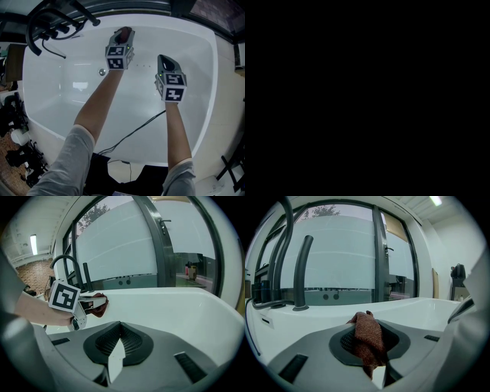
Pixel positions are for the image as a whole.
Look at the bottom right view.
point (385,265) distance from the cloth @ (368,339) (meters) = 0.755
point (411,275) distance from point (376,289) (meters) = 0.783
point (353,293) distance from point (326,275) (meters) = 0.353
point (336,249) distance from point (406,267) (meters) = 1.071
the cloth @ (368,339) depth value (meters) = 0.062
